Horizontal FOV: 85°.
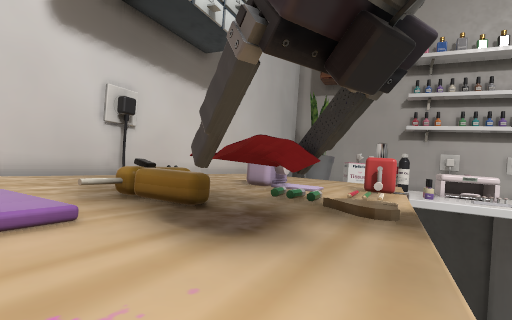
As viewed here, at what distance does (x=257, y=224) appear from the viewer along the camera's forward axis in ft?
0.780

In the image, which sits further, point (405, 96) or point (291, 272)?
point (405, 96)

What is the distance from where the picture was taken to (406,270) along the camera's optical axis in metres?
0.152

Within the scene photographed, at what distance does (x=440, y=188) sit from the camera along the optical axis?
120.8cm

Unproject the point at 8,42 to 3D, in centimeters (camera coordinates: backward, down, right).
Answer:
(-46.2, -19.4, -40.8)

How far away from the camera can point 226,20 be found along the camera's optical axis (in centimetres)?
76.0

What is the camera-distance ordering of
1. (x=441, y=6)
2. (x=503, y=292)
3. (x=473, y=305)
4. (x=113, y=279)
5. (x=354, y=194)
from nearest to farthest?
(x=113, y=279) → (x=354, y=194) → (x=503, y=292) → (x=473, y=305) → (x=441, y=6)

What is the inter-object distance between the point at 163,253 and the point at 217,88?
10.6 centimetres

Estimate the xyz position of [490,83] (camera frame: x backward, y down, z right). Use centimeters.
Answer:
(-135.1, -36.9, 113.0)

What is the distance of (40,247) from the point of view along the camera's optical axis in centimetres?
14.7

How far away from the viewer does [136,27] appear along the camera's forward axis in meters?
0.683

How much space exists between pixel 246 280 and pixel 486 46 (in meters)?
1.744

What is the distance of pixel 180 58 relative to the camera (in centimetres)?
82.6

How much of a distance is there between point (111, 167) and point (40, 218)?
502mm

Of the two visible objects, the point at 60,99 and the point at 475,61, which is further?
the point at 475,61

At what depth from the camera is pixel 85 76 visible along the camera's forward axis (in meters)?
0.579

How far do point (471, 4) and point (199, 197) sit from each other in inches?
71.64

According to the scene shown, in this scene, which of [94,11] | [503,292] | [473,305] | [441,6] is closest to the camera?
[94,11]

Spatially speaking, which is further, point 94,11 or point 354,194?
point 94,11

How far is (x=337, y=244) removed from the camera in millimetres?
194

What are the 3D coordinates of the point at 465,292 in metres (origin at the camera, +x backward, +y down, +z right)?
(-1.396, 0.660, 1.043)

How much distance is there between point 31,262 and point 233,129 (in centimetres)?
100.8

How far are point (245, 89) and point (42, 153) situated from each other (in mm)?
515
